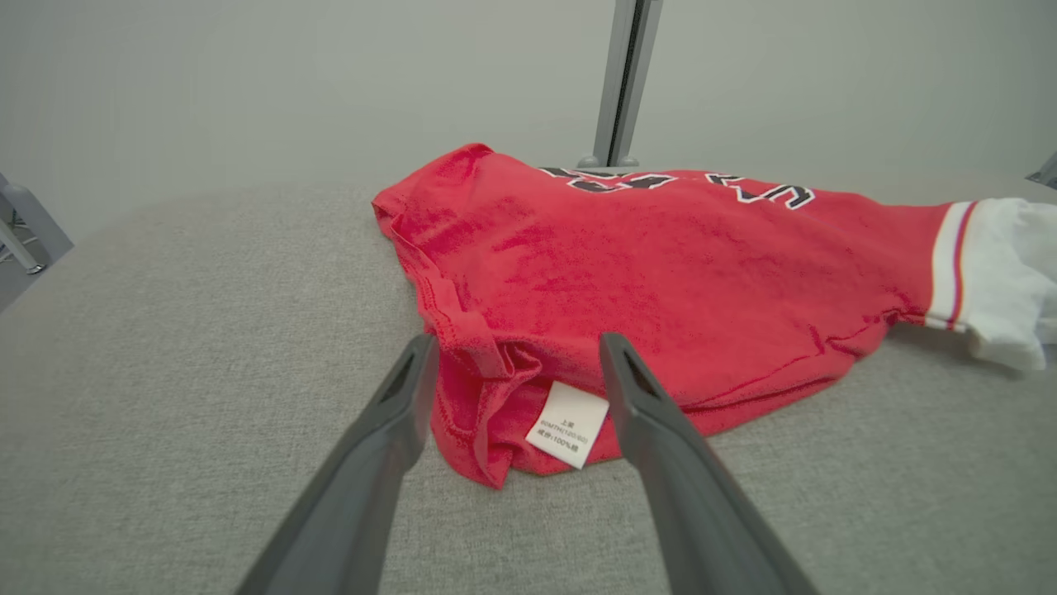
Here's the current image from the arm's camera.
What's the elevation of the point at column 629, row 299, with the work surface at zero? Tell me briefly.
Its height is 1.2 inches.

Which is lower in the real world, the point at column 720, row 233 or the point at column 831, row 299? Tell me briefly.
The point at column 831, row 299 is lower.

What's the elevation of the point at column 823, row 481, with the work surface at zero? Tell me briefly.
Its height is 0.0 inches.

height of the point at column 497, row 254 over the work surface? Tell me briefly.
Its height is 1.6 inches.

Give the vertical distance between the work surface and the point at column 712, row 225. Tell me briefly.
Its height is 1.9 inches.

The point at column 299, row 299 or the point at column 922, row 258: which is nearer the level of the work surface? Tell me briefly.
It's the point at column 299, row 299.

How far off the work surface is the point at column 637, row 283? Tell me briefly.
Its height is 1.3 inches.

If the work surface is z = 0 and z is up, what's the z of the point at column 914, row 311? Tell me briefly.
Its height is 0.9 inches.

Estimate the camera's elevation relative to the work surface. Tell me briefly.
The camera is at 6.5 inches.

